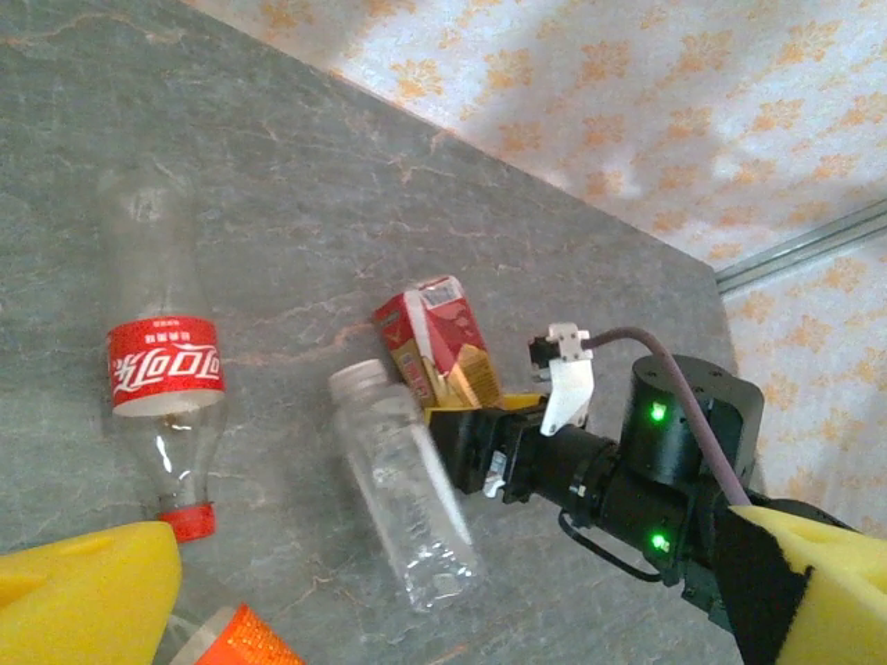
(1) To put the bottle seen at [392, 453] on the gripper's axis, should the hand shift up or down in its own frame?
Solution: In the gripper's frame, the vertical direction toward the bottle seen at [392, 453] is down.
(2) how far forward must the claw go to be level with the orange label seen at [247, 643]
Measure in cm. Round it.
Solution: Only counting the approach direction, the orange label seen at [247, 643] is forward of the fingertip plane by 11 cm.
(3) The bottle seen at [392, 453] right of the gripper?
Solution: no
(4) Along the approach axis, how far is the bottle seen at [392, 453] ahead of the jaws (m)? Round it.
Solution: Depth-wise, along the approach, the bottle seen at [392, 453] lies in front of the fingers by 0.22 m.
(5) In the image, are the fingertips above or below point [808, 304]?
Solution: In the image, the fingertips are below point [808, 304].
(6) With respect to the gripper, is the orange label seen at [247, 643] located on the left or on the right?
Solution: Relative to the end effector, the orange label seen at [247, 643] falls on the left.
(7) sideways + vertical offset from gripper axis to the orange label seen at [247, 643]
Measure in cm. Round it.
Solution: Aligning the claw with the orange label seen at [247, 643] in gripper coordinates takes 10 cm to the left and 20 cm down.
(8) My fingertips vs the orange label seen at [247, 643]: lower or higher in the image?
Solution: The fingertips are higher in the image.
